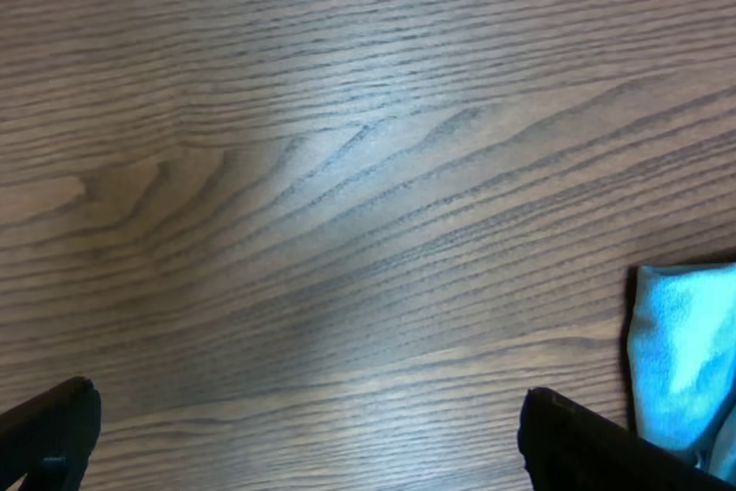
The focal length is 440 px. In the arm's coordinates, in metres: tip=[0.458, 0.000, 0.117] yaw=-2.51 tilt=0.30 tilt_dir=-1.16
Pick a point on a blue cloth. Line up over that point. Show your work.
Blue cloth: pixel (687, 329)
Spot straight below the gripper: (292, 274)
Offset right in the picture: about 0.196 m
Offset up in the picture: about -0.025 m
Picture right, in the arm's axes = (cos(yaw), sin(yaw)) = (cos(-2.51), sin(-2.51)) = (-0.807, -0.590)
Picture up, in the arm's axes = (-sin(yaw), cos(yaw)) = (0.590, -0.807)
Move = offset right * picture right + offset up * picture up = 0.196 * (-0.807, -0.590) + (-0.025) * (0.590, -0.807) = (-0.173, -0.095) m
Goal = tip + move = (0.458, 0.000) + (-0.173, -0.095) = (0.285, -0.095) m
Distance to move = sqrt((-0.173)^2 + (-0.095)^2) = 0.197 m
Lined up before moving (within 0.02 m)? 0.197 >= 0.02, so no
